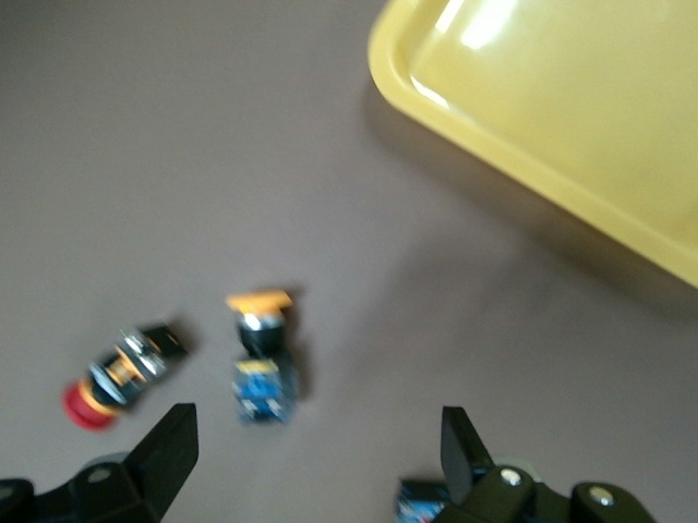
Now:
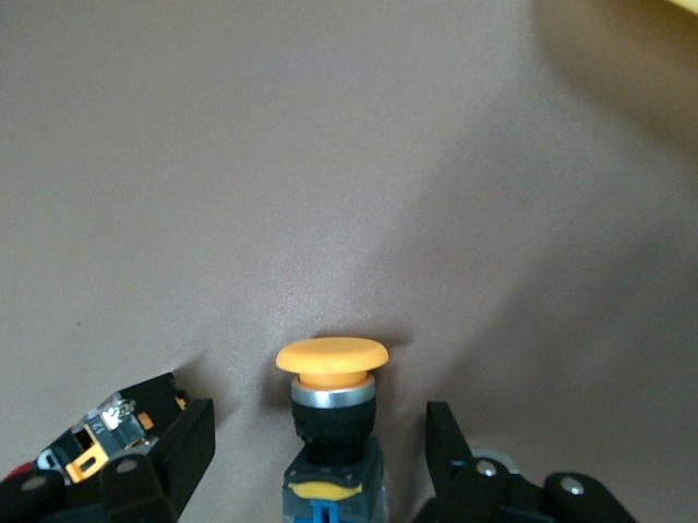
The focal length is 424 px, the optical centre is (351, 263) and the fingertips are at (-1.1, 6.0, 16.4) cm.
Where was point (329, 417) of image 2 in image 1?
[259, 333]
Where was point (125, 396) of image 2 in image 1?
[139, 329]
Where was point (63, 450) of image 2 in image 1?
[102, 361]
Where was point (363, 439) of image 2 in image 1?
[279, 346]
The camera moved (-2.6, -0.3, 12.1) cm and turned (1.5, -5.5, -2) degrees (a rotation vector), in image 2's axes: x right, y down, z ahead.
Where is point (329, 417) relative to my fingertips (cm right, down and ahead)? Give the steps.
Match in image 1: (259, 333)
Lens distortion: small
Without the rotation = (259, 333) rotated by (-1.5, 5.5, 2) degrees = (298, 341)
Parallax in y = 341 - 417 = -76 px
Pixels from centre = 341 - 263 = 78 px
Depth = (focal length * move down - pixels from centre * move ahead) / parallax = (424 * (-0.3) - 78 * 12.1) / (-76) = (-127.2 - 943.8) / (-76) = -1071 / (-76) = 14.1 cm
Right of the camera = (x - centre x) * depth / focal length = (329 - 351) * 14.1 / 424 = -0.7 cm
Down from the camera = (y - centre y) * depth / focal length = (417 - 263) * 14.1 / 424 = 5.1 cm
From the fingertips = (right, down, depth) - fingertips = (-0.7, 5.1, 14.1) - (-1.1, 6.0, 16.4) = (0.4, -0.9, -2.3) cm
Between the fingers? maybe
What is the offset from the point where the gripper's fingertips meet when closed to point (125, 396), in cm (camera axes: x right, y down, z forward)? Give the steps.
Match in image 1: (139, 329)
Lens distortion: small
Without the rotation = (139, 329) rotated by (-1.5, 5.5, 2) degrees = (185, 331)
Parallax in y = 331 - 396 = -65 px
Pixels from centre = 331 - 263 = 68 px
Depth = (focal length * move down - pixels from centre * move ahead) / parallax = (424 * (-0.3) - 68 * 12.1) / (-65) = (-127.2 - 822.8) / (-65) = -950 / (-65) = 14.6 cm
Right of the camera = (x - centre x) * depth / focal length = (125 - 351) * 14.6 / 424 = -7.8 cm
Down from the camera = (y - centre y) * depth / focal length = (396 - 263) * 14.6 / 424 = 4.6 cm
From the fingertips = (right, down, depth) - fingertips = (-7.8, 4.6, 14.6) - (-1.1, 6.0, 16.4) = (-6.7, -1.4, -1.8) cm
Between the fingers? no
